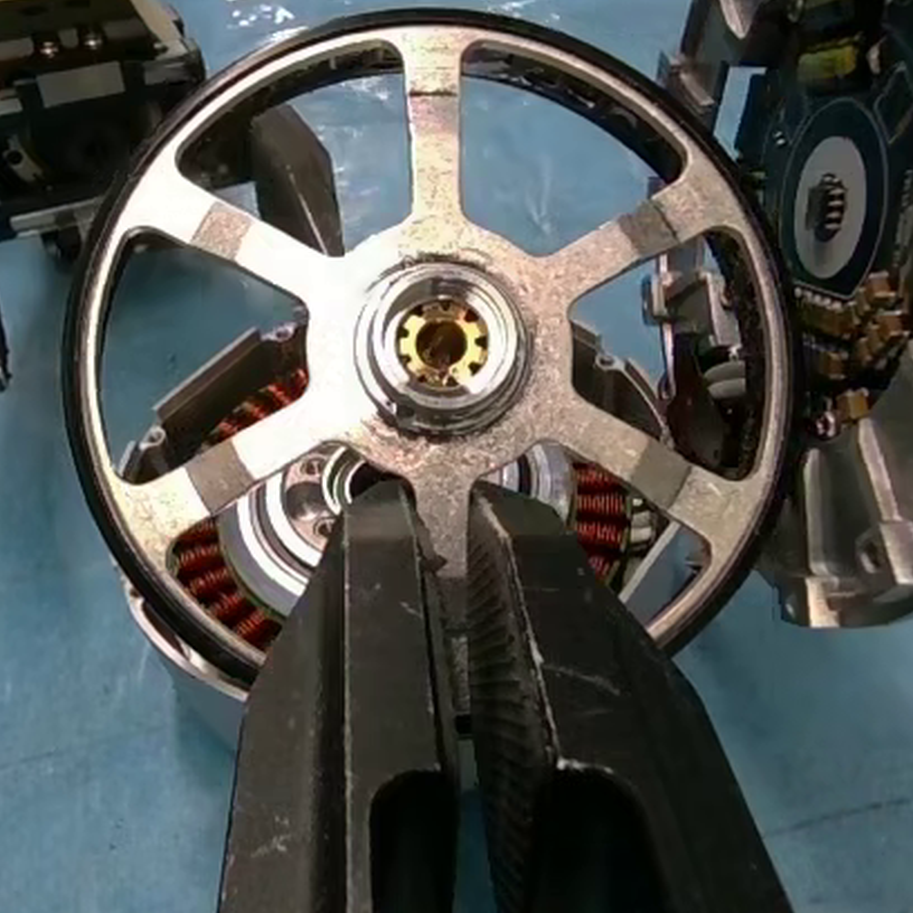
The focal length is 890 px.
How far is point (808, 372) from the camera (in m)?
0.100
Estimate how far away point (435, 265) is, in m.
0.097
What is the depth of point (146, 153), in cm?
9.6
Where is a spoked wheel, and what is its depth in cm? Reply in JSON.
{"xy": [441, 347], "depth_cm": 9.6}
